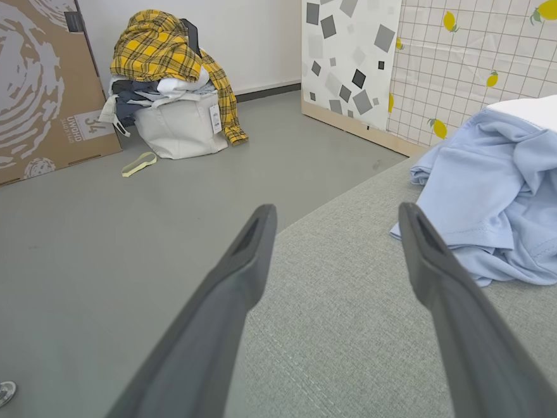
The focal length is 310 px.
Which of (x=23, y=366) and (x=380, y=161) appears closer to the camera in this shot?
(x=23, y=366)

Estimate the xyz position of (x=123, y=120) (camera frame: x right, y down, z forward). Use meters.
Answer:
(-0.592, -0.347, 1.261)

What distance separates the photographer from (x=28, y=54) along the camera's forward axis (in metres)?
1.049

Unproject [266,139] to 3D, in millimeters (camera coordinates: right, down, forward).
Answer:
(-54, -331, 1456)

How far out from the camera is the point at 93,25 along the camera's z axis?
129.0cm

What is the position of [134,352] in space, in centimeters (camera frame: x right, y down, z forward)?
(-28.3, 28.5, 66.6)

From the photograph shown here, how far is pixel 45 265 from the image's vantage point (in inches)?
35.27

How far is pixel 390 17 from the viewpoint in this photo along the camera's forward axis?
3.305ft

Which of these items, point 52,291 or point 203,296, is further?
point 52,291

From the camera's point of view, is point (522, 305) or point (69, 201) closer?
point (522, 305)

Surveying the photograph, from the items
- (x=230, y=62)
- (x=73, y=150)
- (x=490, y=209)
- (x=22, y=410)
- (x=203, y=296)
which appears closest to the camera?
(x=203, y=296)

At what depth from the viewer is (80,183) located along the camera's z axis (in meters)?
1.241

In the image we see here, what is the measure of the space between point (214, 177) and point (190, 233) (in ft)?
1.039

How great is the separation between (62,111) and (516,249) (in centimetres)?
143.6

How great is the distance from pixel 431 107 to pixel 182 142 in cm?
96.1

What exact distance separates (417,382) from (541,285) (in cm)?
14.1

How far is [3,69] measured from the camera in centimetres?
104.3

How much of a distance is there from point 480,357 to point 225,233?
90.5 cm

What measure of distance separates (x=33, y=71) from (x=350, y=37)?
1128 millimetres

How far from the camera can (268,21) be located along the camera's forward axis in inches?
66.11

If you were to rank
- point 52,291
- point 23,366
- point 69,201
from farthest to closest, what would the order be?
point 69,201, point 52,291, point 23,366

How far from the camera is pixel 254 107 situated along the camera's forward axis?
6.023ft

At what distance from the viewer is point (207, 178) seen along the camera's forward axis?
1200mm
